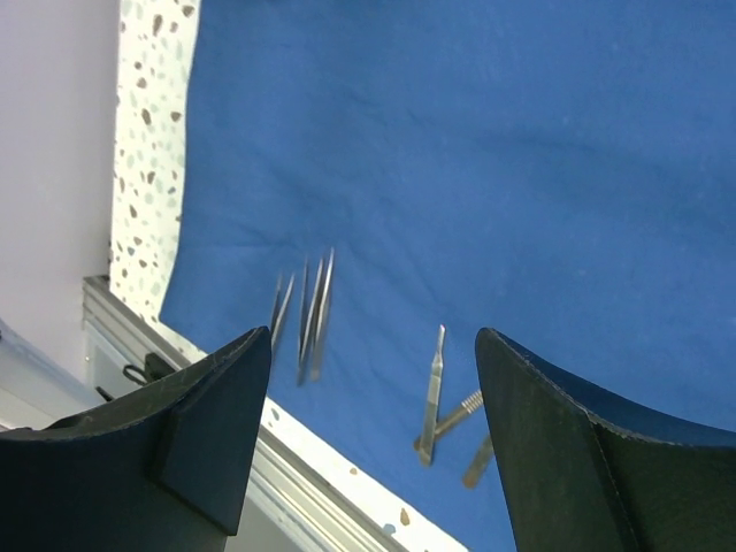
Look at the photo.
Relative to the end effector, the cloth at (512, 166) falls on the right.
Moving straight along its axis, the tool tip reaches the level of the cloth at (512, 166) after 0.164m.
